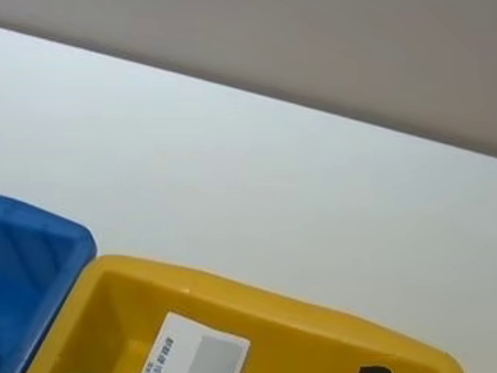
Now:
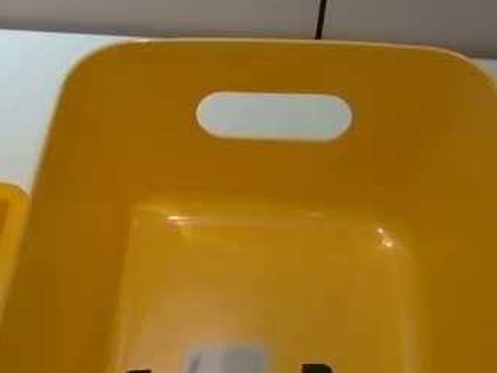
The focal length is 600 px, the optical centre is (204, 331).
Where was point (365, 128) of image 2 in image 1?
out of view
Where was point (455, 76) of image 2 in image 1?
out of view
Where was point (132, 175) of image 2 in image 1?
out of view
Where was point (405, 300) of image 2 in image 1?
out of view
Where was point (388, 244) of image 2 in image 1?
out of view
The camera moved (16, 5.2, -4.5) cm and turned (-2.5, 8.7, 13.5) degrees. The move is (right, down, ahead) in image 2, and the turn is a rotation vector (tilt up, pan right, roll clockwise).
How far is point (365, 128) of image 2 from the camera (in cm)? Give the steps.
Same point in image 1: out of view, so can't triangulate
Depth by eye ≈ 30.5 cm
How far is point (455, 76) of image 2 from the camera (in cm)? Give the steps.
Same point in image 1: out of view, so can't triangulate
Depth by eye ≈ 26.0 cm
